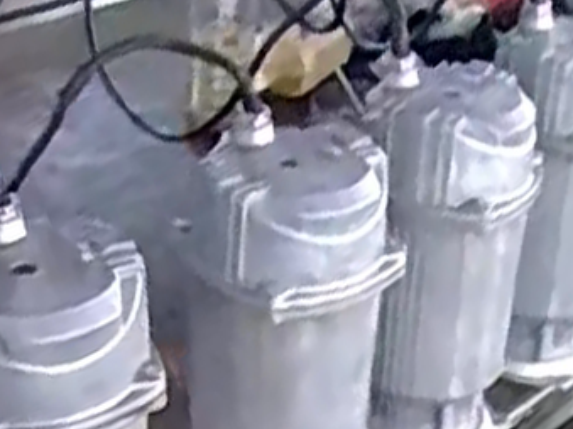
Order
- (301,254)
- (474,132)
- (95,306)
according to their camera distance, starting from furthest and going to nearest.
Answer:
(474,132)
(301,254)
(95,306)

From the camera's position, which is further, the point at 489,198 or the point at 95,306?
the point at 489,198

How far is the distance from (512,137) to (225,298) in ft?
0.795

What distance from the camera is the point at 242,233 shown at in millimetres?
755

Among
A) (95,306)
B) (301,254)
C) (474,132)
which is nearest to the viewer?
(95,306)

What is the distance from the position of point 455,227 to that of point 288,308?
0.166 metres

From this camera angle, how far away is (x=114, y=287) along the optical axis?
63.8 cm

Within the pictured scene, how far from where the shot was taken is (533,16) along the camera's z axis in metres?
1.025

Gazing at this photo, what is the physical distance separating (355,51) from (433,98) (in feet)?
2.783

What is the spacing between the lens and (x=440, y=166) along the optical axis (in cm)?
86.2

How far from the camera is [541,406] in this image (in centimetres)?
109.6

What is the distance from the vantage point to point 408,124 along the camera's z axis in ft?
2.875

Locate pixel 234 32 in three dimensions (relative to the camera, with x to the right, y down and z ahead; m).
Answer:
(-0.066, -0.228, 1.569)

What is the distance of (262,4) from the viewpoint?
5.125 ft

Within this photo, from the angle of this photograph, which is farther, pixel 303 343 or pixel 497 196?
pixel 497 196

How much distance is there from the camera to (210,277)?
797 mm

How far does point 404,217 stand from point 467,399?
0.177 meters

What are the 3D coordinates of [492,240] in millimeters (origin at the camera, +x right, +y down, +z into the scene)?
(145, 19, 893)

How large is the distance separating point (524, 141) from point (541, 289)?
198 millimetres

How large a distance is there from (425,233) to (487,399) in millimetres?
216

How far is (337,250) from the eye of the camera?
2.501 ft

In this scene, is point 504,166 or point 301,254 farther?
point 504,166

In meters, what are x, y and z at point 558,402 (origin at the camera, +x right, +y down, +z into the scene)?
(0.237, 0.165, 1.112)
